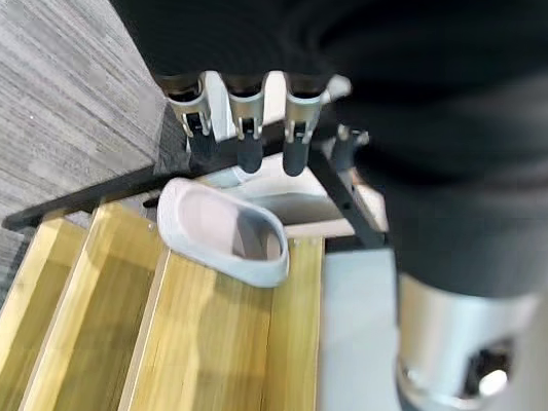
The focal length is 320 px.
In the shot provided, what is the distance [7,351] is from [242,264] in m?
0.433

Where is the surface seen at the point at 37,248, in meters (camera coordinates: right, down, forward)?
(-0.413, 0.076, 0.581)

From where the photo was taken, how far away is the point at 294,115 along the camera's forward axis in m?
0.135

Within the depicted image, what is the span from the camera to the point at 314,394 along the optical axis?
1.333 feet

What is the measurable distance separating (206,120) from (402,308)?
4.65 inches

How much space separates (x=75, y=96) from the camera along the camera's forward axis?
75.5cm

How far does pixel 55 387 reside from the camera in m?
0.399

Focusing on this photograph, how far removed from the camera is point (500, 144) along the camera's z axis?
4.7 centimetres

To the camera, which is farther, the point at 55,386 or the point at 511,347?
the point at 55,386

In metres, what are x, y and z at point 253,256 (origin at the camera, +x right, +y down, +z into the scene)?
(-0.028, 0.070, 0.431)

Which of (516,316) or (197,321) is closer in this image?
(516,316)

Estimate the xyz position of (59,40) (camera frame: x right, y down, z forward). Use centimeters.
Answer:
(-46.9, -36.0, 74.1)

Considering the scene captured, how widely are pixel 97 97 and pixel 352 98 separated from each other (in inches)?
34.81

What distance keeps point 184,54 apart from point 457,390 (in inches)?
4.06

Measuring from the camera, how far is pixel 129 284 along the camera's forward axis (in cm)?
49.3

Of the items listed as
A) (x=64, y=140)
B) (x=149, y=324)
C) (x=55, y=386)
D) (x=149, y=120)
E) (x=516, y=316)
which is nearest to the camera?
(x=516, y=316)

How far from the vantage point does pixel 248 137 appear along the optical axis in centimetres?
16.7

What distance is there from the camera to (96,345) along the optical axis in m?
0.443

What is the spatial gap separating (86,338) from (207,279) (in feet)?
0.610

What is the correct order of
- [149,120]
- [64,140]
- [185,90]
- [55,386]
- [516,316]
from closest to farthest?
[516,316], [185,90], [55,386], [64,140], [149,120]

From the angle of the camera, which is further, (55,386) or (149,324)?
(55,386)

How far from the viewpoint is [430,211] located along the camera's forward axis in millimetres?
58

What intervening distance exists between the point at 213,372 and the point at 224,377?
0.025 metres
